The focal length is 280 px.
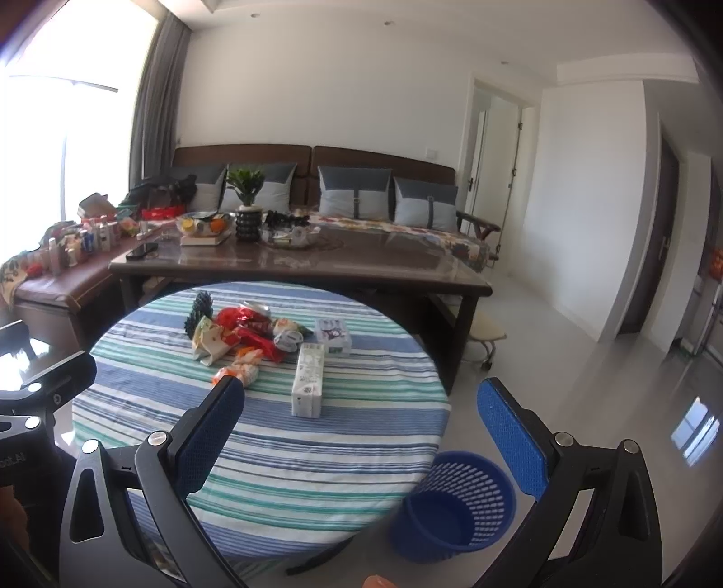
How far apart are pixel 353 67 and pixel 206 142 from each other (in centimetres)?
135.9

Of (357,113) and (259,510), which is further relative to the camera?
(357,113)

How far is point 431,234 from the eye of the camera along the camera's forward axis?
184.1 cm

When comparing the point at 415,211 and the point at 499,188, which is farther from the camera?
the point at 499,188

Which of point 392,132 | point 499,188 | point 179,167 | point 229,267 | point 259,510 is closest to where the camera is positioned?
point 259,510

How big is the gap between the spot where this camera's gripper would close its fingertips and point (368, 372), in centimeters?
30.5

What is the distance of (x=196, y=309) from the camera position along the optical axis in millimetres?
433

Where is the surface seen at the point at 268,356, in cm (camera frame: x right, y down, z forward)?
(-13.9, 8.8, 40.6)

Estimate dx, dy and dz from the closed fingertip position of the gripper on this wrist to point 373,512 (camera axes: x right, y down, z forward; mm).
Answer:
(14, 173, 87)

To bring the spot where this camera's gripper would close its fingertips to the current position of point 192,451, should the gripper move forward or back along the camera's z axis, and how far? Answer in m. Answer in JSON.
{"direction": "back", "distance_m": 0.069}

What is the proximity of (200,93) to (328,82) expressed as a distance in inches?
42.24

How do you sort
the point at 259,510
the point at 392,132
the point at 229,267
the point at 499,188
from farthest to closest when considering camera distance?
the point at 499,188 > the point at 392,132 > the point at 229,267 > the point at 259,510

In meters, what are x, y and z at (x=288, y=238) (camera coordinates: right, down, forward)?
(-0.222, -0.194, 0.853)

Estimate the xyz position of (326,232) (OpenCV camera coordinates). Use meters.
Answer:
(-0.135, -0.278, 1.132)

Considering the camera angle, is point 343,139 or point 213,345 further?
point 343,139

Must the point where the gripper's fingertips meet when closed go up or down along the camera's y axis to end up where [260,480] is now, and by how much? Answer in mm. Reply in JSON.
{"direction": "down", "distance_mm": 148}

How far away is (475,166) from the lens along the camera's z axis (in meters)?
2.553

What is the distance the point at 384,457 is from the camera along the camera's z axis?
28.1cm

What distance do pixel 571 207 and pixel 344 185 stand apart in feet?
6.476

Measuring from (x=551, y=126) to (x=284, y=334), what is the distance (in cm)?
308.0

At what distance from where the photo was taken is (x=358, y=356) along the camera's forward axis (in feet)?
1.511

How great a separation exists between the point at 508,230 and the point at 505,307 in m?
1.135

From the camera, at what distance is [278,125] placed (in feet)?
6.055

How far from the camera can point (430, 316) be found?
1.110 m

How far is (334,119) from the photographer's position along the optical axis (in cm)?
192.8

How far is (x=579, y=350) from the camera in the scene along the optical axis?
1.495m

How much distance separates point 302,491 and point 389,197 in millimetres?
2125
